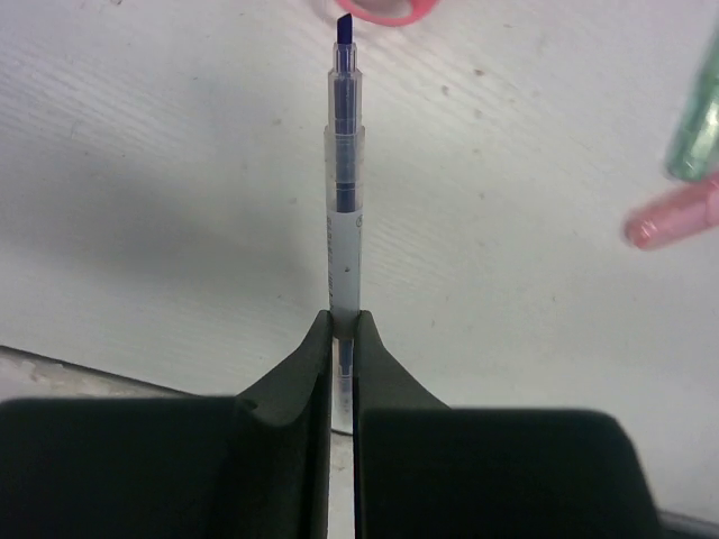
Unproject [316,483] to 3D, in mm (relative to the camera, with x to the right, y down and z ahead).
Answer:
(-10, 40, 83)

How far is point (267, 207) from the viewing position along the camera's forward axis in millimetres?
183

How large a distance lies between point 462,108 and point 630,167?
9.4cm

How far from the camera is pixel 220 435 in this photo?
0.04 m

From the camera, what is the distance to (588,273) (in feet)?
0.76

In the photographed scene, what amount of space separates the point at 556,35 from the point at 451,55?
4.7 cm

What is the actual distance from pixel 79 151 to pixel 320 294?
0.11m

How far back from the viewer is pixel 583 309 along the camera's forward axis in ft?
0.78

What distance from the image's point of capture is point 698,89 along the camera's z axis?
202mm

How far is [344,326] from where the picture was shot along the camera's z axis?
14.4cm

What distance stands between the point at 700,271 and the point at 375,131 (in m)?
0.20

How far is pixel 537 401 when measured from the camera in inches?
10.14

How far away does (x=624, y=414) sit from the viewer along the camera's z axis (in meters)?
0.28

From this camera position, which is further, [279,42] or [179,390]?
[179,390]

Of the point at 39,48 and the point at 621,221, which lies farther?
the point at 621,221

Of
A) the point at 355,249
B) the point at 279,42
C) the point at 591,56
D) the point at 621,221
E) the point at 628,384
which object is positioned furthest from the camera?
the point at 628,384

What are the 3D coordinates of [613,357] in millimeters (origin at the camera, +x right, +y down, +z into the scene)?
(147, 50, 257)
